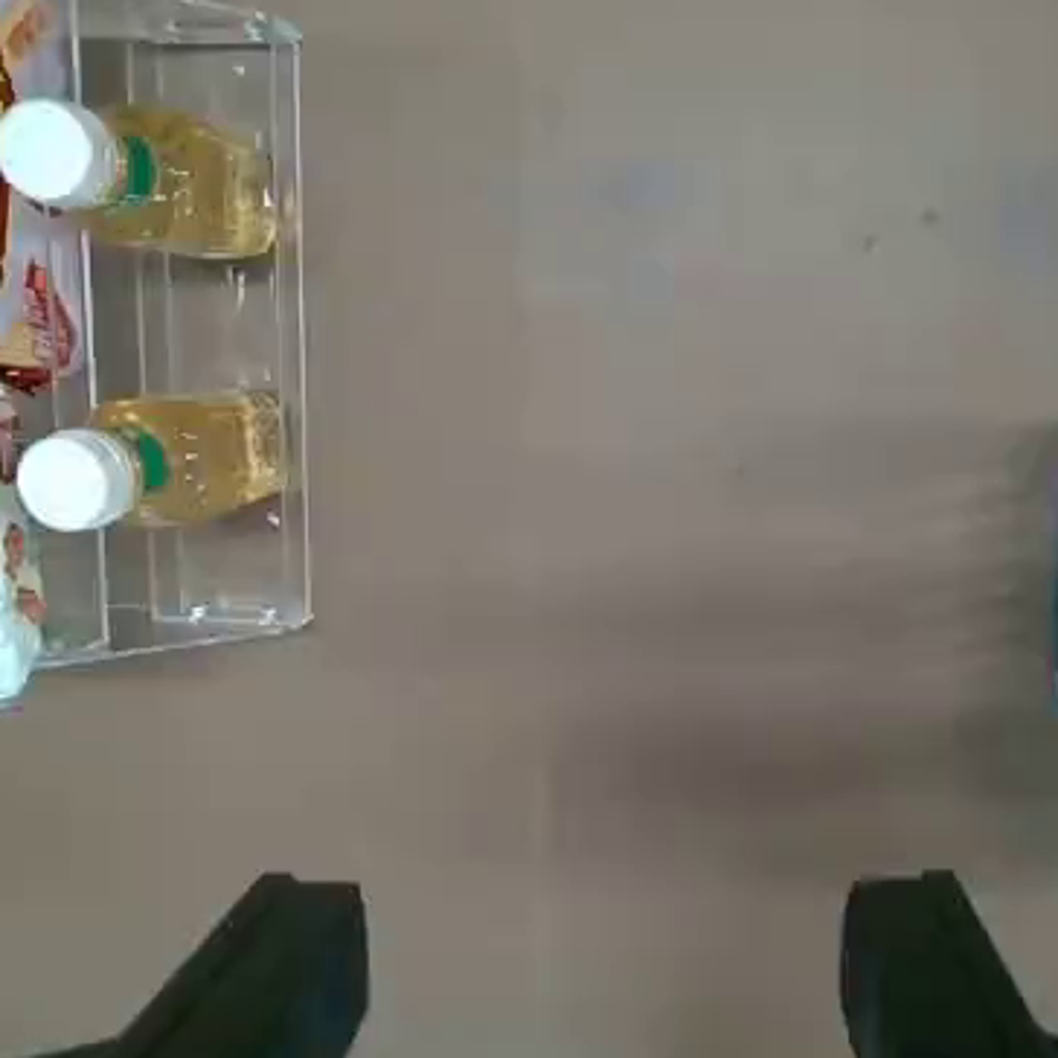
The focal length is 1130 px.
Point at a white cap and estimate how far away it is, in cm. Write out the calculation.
Position in the image: (77, 481)
Opposite edges: (79, 431), (79, 530)
Span in pixels = 530 − 431 = 99 px
Physical span ≈ 4.0 cm
Depth = focal length × physical span / span in pixels = 1130 × 4.0 / 99 = 45.7 cm
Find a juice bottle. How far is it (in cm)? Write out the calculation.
Position in the image: (155, 175)
Opposite edges: (125, 245), (149, 105)
Span in pixels = √((149 − 125)² + (245 − 105)²) = 142 px
Physical span ≈ 6.1 cm
Depth = focal length × physical span / span in pixels = 1130 × 6.1 / 142 = 48.5 cm
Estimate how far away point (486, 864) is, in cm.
63.9
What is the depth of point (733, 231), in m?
0.58
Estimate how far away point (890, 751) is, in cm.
61.7
